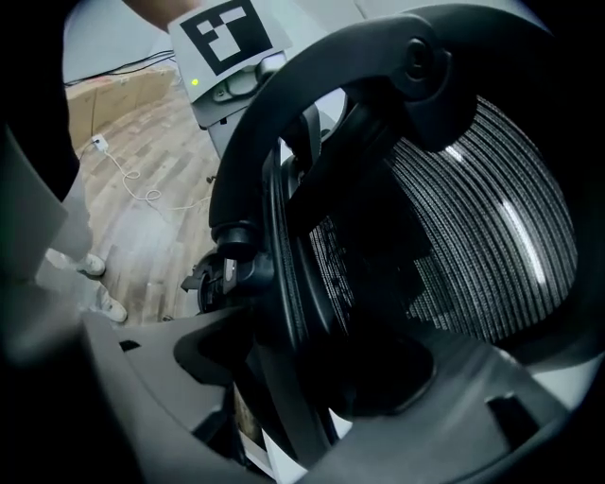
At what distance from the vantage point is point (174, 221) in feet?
2.752

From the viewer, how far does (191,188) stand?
1036mm

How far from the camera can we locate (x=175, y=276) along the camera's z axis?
730 mm

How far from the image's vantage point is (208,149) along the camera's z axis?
1.330 m

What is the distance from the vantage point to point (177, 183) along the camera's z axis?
934mm

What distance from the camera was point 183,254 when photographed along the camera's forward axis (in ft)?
2.706

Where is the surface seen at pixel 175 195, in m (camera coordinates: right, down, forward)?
(-1.047, -0.364, 0.898)

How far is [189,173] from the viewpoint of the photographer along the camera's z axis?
1.059 metres

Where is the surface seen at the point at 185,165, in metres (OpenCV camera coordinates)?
(-1.134, -0.709, 1.042)

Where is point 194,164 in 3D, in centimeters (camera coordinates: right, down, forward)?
(-110.9, -76.6, 112.8)

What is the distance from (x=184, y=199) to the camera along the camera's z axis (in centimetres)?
95.8

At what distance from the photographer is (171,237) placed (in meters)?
0.788
